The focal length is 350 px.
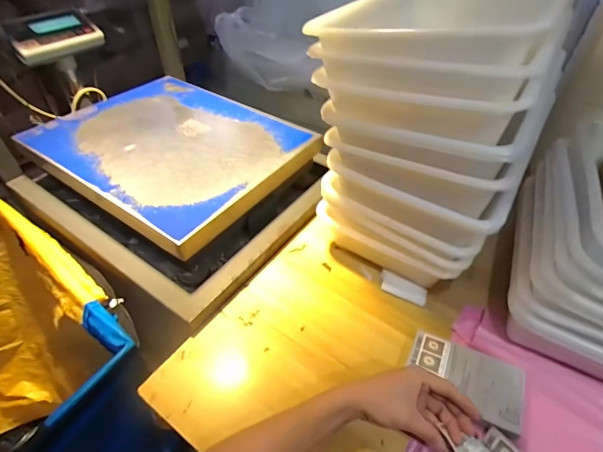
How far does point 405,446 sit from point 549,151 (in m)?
0.557

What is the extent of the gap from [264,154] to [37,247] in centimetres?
45.2

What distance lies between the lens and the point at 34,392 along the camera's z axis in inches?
39.85

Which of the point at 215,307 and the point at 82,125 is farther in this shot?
the point at 82,125

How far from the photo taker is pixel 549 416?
1.633 feet

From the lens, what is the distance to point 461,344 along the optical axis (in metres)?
0.564

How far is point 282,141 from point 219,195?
0.204m

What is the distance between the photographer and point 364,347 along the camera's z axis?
57.1cm

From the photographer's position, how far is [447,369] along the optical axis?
1.682 feet

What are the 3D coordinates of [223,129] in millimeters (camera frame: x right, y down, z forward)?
(-168, -209, 773)

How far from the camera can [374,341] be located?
1.888 ft

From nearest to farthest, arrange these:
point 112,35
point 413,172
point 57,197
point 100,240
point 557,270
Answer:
point 557,270, point 413,172, point 100,240, point 57,197, point 112,35

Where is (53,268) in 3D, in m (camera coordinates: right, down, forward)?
(-0.436, 0.075, 0.642)

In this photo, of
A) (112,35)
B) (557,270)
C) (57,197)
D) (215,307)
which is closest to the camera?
(557,270)

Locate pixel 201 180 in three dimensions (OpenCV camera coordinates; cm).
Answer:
(-17.9, -8.3, 64.5)

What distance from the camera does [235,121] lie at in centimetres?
79.7

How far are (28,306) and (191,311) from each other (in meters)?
0.562

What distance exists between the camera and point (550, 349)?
536mm

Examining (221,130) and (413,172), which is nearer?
(413,172)

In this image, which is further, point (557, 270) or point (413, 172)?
point (413, 172)

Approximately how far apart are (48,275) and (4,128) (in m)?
0.367

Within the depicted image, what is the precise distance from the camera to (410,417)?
42.8 centimetres

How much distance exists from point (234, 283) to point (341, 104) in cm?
34.0
